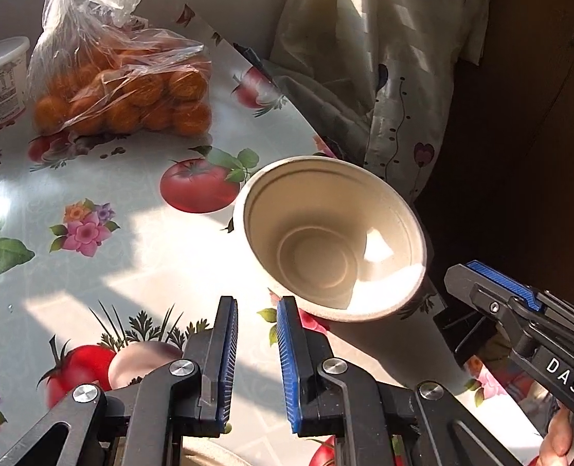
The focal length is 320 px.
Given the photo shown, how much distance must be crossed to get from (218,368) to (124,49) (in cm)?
32.0

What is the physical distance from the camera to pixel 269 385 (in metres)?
0.180

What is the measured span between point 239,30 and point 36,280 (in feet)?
1.764

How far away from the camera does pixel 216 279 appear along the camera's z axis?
0.215 meters

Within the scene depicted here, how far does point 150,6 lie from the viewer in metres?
0.378

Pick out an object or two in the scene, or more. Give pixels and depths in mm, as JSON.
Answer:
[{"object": "flowered tablecloth", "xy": [51, 241], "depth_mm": 195}, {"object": "beige paper bowl", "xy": [334, 241], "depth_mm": 252}, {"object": "curtain", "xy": [385, 35], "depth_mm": 395}]

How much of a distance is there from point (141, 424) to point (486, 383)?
0.872 feet

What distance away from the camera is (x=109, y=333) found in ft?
0.562

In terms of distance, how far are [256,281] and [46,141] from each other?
26.9 cm

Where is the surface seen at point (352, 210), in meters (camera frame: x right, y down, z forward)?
(0.053, -0.018, 0.251)

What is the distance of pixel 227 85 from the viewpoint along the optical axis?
0.360m

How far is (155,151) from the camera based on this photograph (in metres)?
0.277

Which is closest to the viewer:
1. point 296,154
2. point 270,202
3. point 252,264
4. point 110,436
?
point 110,436

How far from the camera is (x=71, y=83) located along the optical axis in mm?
231

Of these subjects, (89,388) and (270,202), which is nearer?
(89,388)

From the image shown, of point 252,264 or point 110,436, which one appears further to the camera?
point 252,264

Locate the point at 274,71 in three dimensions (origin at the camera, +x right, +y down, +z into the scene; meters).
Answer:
(-0.018, -0.310, 0.552)

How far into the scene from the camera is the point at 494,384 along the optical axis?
0.672ft
